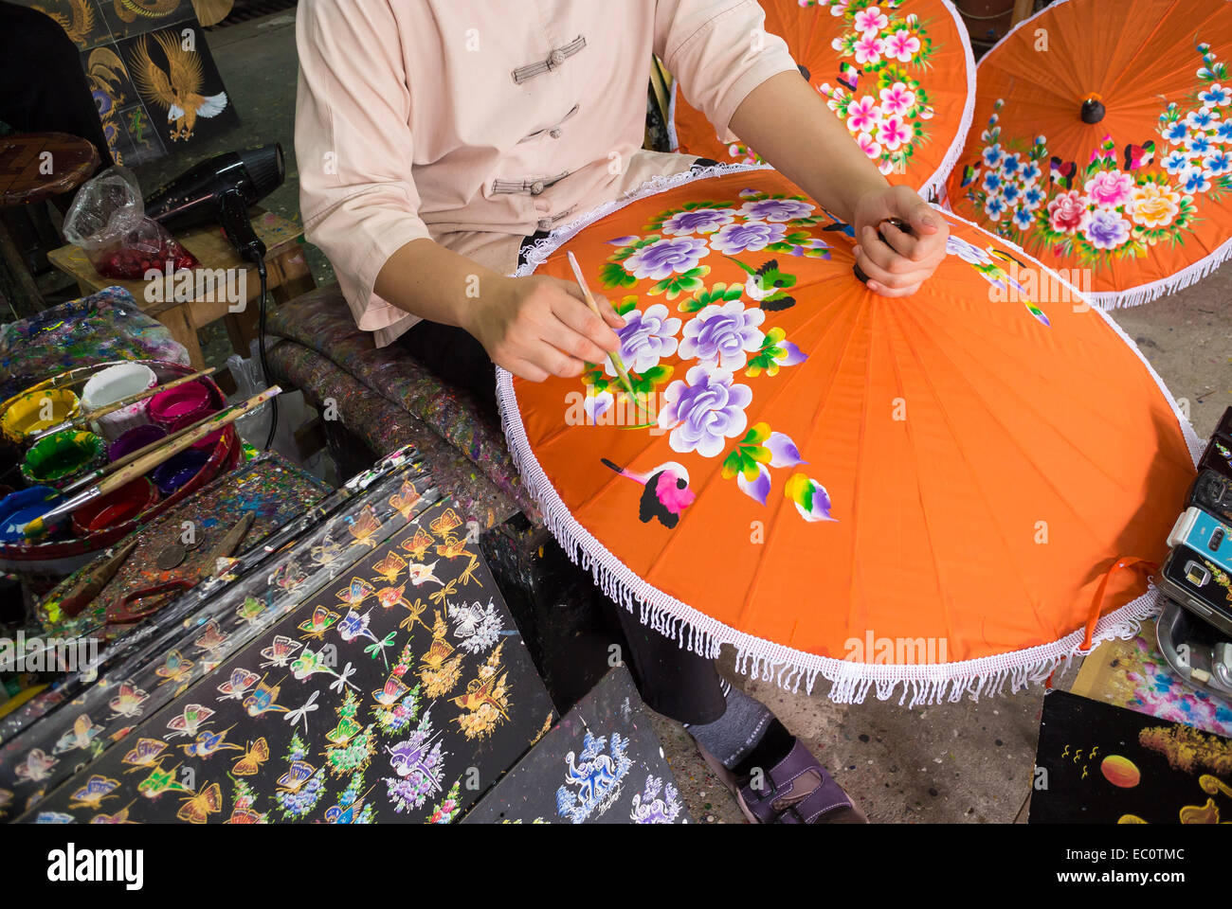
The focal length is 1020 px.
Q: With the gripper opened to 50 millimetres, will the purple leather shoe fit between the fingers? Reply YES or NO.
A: NO
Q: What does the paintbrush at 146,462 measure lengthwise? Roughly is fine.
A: 260 millimetres
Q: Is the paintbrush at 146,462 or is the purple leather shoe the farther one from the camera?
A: The purple leather shoe
